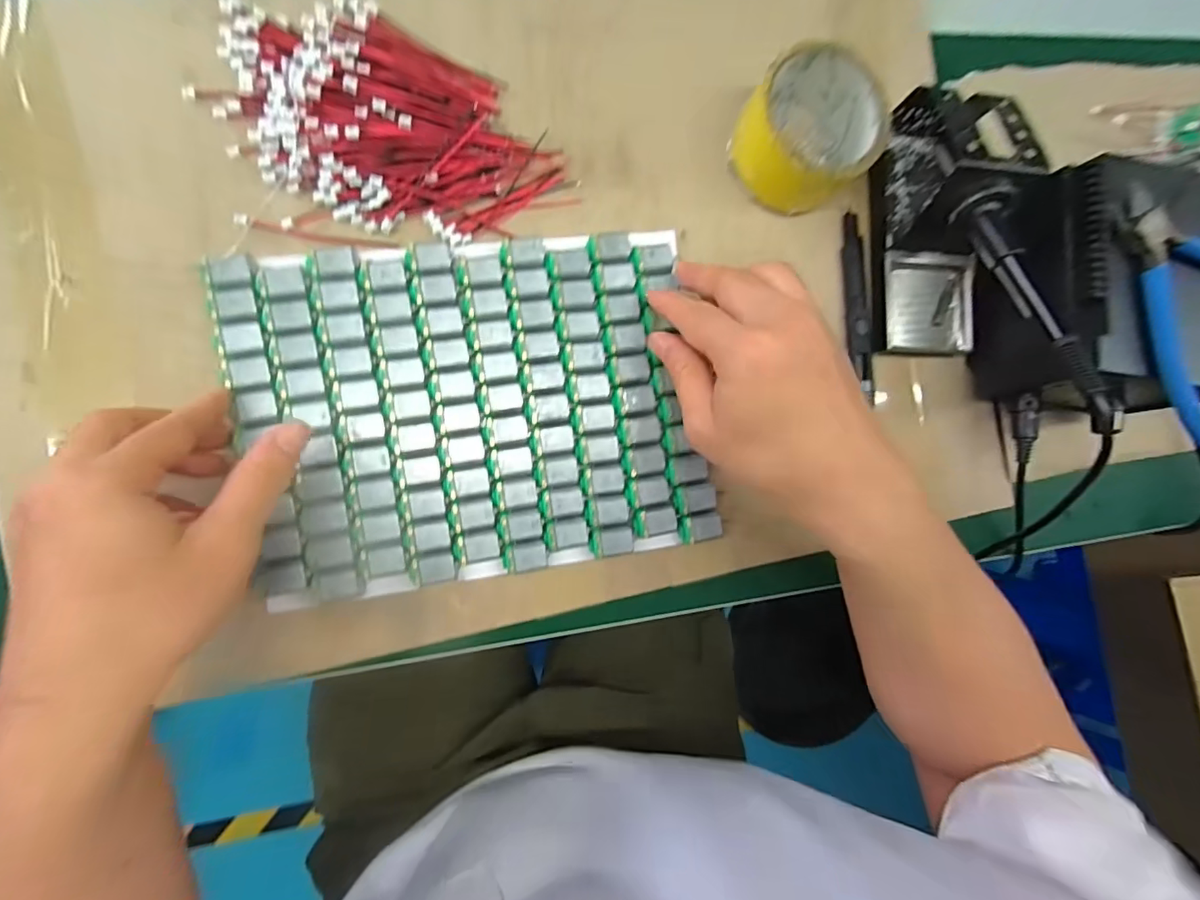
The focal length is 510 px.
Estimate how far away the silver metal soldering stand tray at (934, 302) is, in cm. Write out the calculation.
Edges: (929, 252), (929, 355)
True span ≈ 7.3 cm
Span in the image = 355 − 252 = 103 px
Depth = focal length × true span ÷ span in the image = 510 × 7.3 ÷ 103 = 36.1 cm
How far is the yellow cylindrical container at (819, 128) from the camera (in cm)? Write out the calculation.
Edges: (740, 182), (874, 74)
True span ≈ 11.3 cm
Span in the image = √((874 − 740)² + (182 − 74)²) = 172 px
Depth = focal length × true span ÷ span in the image = 510 × 11.3 ÷ 172 = 33.5 cm
